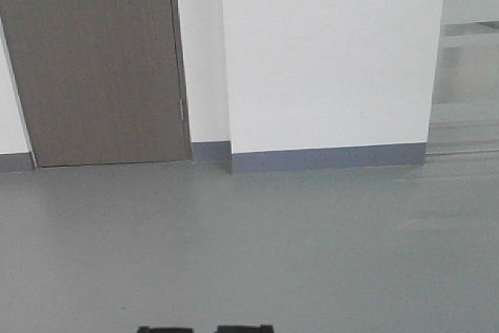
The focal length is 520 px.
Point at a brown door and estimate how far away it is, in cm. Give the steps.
Position in the image: (97, 79)
Endpoints: (16, 84), (184, 76)
Apparent span = sqrt((184 - 16)^2 + (84 - 76)^2) = 168 px
Physical span ≈ 87.6 cm
Depth = focal length * physical span / apparent span = 520 * 87.6 / 168 = 271.1 cm
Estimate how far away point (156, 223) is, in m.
2.157
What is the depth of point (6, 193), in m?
2.622
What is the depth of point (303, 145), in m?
2.490
